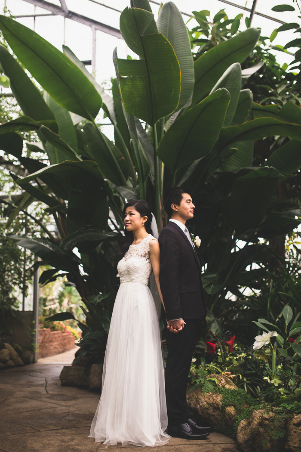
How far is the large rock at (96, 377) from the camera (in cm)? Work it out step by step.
Edge pixels: (96, 364), (94, 390)
True span ≈ 24.0 cm
Span in pixels = √((96 - 94)² + (390 - 364)²) = 26 px
Focal length ≈ 400 px
Depth = focal length · true span / span in pixels = 400 · 24.0 / 26 = 369.2 cm
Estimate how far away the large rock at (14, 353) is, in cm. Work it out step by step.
Edge pixels: (5, 342), (20, 366)
True span ≈ 37.4 cm
Span in pixels = √((20 - 5)² + (366 - 342)²) = 28 px
Depth = focal length · true span / span in pixels = 400 · 37.4 / 28 = 534.3 cm
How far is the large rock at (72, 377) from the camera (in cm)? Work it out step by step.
Edge pixels: (59, 377), (88, 377)
True span ≈ 28.2 cm
Span in pixels = 88 - 59 = 29 px
Depth = focal length · true span / span in pixels = 400 · 28.2 / 29 = 389.0 cm
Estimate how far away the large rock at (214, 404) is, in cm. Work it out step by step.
Edge pixels: (214, 374), (214, 428)
True span ≈ 30.9 cm
Span in pixels = 428 - 374 = 54 px
Depth = focal length · true span / span in pixels = 400 · 30.9 / 54 = 228.9 cm
